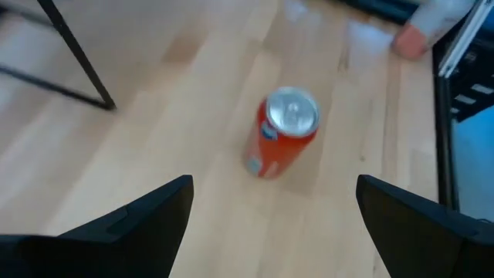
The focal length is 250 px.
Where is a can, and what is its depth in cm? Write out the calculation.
Location: (285, 126)
Edges: (254, 124), (309, 142)
Span in the image = √((309 - 254)² + (142 - 124)²) = 58 px
Actual span ≈ 5.7 cm
Depth = focal length × actual span / span in the image = 250 × 5.7 / 58 = 24.6 cm
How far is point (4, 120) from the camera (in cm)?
31.2
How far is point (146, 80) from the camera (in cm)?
37.0
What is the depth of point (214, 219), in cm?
30.3
